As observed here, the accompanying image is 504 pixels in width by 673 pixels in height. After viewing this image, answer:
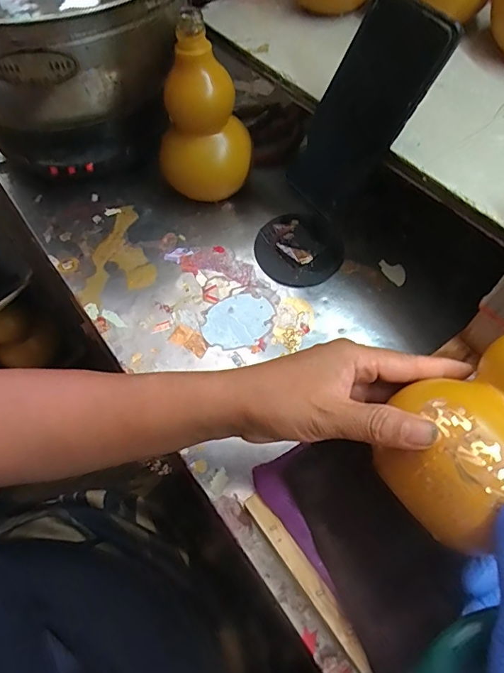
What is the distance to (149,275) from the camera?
18.04 inches

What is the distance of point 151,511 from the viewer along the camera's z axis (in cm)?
44.0

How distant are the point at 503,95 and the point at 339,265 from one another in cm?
20.3

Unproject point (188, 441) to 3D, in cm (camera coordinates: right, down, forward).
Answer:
(-4.3, 7.1, 30.7)

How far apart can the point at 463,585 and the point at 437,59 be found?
0.337 m

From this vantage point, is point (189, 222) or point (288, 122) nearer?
point (189, 222)

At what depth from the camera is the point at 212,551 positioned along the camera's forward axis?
0.433m

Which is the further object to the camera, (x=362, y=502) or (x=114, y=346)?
(x=114, y=346)

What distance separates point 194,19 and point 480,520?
42.5 centimetres

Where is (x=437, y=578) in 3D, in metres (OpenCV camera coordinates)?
(0.109, 0.143, 0.272)

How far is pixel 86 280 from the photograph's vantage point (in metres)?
0.459

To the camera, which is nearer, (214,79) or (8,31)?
(8,31)

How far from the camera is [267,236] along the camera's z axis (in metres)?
0.474

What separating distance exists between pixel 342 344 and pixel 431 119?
229mm

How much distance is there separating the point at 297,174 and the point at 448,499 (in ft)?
0.973

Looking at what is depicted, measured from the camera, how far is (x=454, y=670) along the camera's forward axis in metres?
0.222

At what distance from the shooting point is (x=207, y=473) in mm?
365

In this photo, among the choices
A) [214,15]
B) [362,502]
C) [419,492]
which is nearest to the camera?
[419,492]

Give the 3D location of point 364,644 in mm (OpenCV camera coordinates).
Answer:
(66, 182, 273)

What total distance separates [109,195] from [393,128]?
0.322 meters

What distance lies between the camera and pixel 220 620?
395mm

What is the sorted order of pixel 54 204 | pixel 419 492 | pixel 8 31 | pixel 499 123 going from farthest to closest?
1. pixel 54 204
2. pixel 499 123
3. pixel 8 31
4. pixel 419 492

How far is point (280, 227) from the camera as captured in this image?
1.570ft
